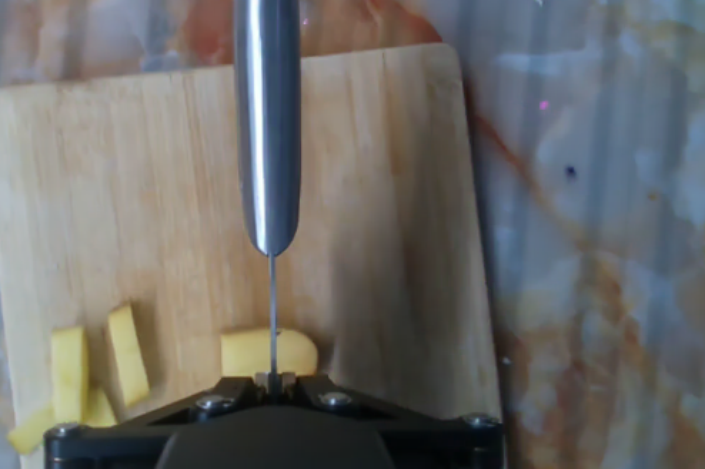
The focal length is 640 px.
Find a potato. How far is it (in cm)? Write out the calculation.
Pixel: (122, 331)
Edges: (118, 310), (137, 400)
Apparent size = √((137 - 118)² + (400 - 310)²) = 92 px
True size ≈ 4.3 cm
Distance from the camera = focal length · true size / apparent size = 640 · 4.3 / 92 = 29.9 cm
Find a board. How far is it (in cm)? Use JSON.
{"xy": [113, 148], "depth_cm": 31.1}
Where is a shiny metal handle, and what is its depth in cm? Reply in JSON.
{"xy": [269, 56], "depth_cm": 15.1}
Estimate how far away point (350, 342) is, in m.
0.318
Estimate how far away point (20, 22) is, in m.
0.326
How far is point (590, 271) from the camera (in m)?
0.344
